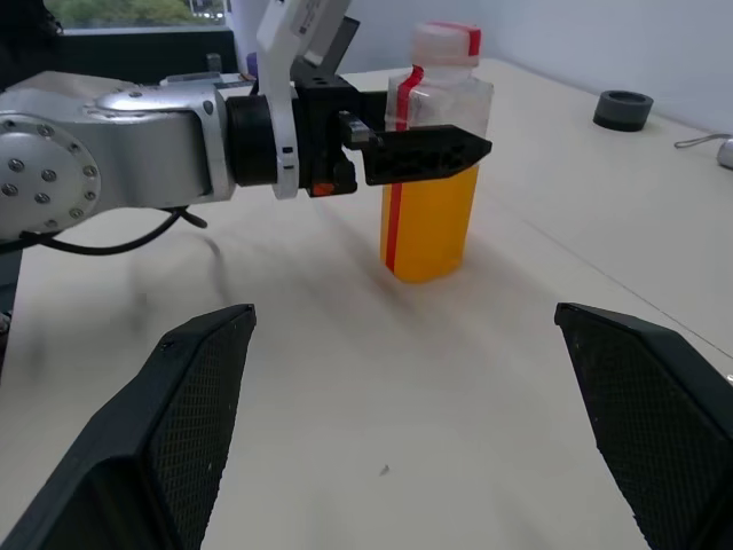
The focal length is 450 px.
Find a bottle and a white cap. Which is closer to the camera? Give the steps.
Bottle: at (426, 214), depth ≈ 28.6 cm
White cap: at (441, 42), depth ≈ 23.7 cm
Comparison: 23.7 < 28.6
Closer: white cap
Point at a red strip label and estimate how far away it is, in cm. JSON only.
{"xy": [403, 92], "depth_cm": 24.5}
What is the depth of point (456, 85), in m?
0.248
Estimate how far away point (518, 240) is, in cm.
36.6
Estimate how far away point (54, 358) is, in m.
0.252
